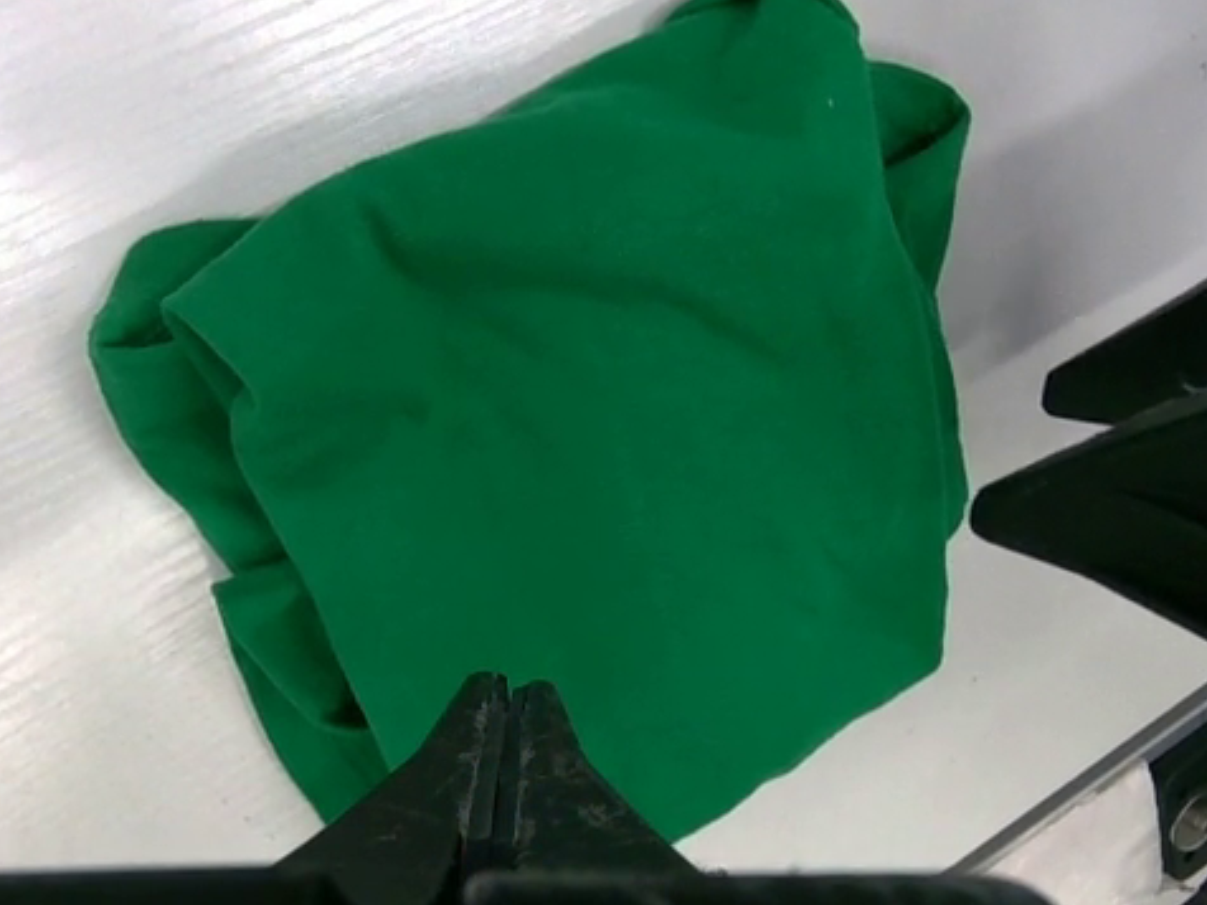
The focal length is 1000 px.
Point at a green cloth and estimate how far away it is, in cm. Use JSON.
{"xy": [566, 394], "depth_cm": 20.7}
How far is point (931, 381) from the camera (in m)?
0.246
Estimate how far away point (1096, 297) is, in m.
0.306
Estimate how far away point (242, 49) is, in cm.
19.4
